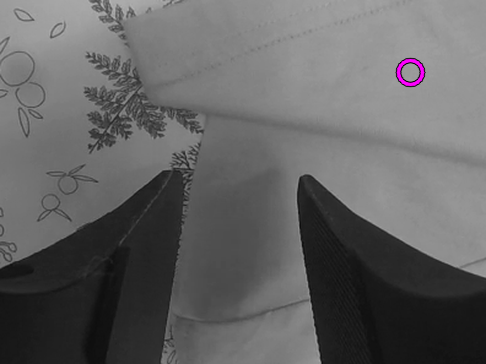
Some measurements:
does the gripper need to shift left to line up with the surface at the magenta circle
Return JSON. {"result": false}
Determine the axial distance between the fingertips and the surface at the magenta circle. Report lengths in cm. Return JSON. {"result_cm": 3.8}
